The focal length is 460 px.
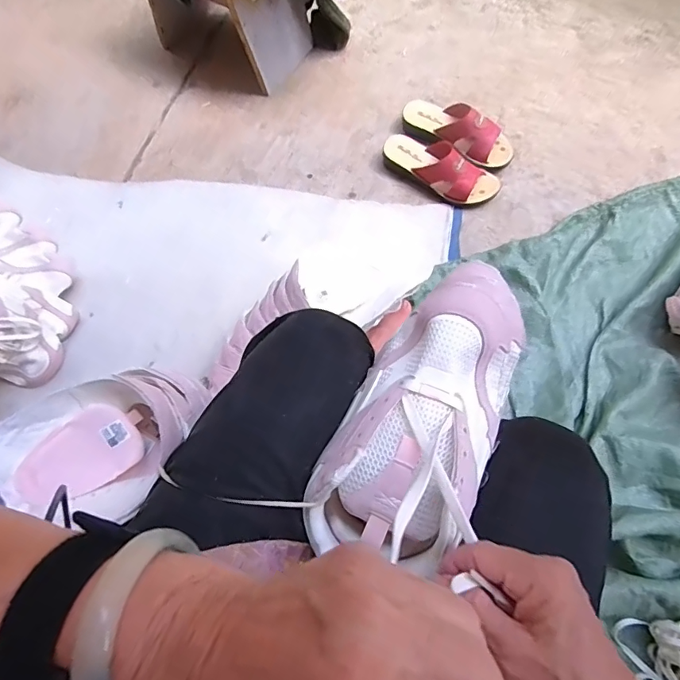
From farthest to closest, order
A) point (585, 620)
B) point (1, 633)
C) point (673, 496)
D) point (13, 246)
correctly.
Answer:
point (13, 246), point (673, 496), point (585, 620), point (1, 633)

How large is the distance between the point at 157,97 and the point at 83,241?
1.244 feet

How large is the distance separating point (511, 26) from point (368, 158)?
1.656ft

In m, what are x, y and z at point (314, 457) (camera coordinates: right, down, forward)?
(-0.020, 0.093, 0.368)

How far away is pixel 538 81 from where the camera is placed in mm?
1001

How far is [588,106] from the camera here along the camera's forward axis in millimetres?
980

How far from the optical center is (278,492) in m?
0.347

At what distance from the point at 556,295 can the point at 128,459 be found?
72.9 centimetres

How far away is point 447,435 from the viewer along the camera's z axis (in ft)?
1.105

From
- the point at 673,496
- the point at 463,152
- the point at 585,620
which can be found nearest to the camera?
the point at 585,620

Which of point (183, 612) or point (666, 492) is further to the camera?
point (666, 492)

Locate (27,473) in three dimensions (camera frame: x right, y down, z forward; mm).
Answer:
(-332, 141, 493)

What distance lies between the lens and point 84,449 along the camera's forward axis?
51.7 centimetres

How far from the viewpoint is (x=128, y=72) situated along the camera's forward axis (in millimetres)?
1047

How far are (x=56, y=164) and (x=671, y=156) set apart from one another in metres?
1.254

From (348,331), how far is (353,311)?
11.28 inches

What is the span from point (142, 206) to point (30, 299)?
0.897 ft

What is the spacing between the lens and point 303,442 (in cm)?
35.8

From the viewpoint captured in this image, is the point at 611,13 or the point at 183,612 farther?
the point at 611,13

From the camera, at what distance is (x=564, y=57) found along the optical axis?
102.0cm

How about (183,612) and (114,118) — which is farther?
(114,118)

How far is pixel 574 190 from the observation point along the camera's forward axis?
0.913 metres

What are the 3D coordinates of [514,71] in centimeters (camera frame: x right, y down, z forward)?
(38.1, -58.8, 101.5)
